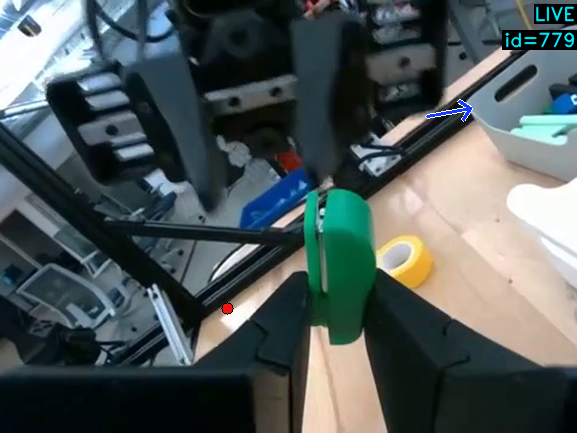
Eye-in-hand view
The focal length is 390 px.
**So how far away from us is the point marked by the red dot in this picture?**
65.5 centimeters

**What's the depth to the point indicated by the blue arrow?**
44.5 centimeters

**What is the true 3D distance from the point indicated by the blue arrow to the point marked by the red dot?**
47.0 centimeters

